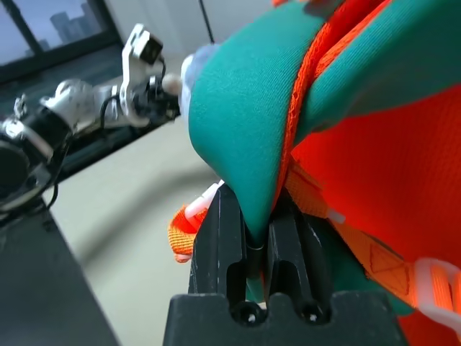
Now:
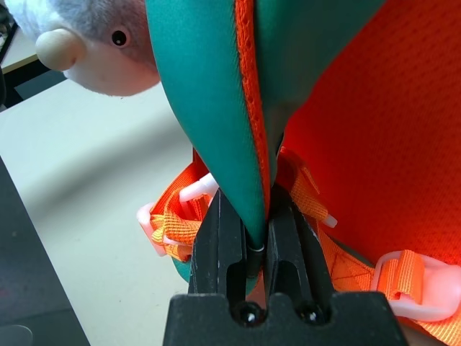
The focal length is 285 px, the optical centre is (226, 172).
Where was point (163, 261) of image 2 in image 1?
hidden
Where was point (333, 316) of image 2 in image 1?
on the gripper
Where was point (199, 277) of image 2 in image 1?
on the gripper
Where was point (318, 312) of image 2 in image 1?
on the gripper
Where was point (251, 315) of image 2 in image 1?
on the gripper
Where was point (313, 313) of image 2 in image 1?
on the gripper
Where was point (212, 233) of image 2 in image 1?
on the gripper
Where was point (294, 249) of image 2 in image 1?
on the gripper
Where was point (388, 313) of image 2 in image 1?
on the gripper
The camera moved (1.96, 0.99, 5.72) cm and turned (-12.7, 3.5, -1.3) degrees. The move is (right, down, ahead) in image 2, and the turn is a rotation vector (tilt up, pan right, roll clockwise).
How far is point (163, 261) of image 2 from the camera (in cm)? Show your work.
In image 1: hidden, so can't triangulate
Depth by eye ≈ 23.4 cm
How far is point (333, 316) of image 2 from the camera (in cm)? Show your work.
In image 1: it moves with the camera, so can't triangulate
Depth by eye ≈ 6.1 cm
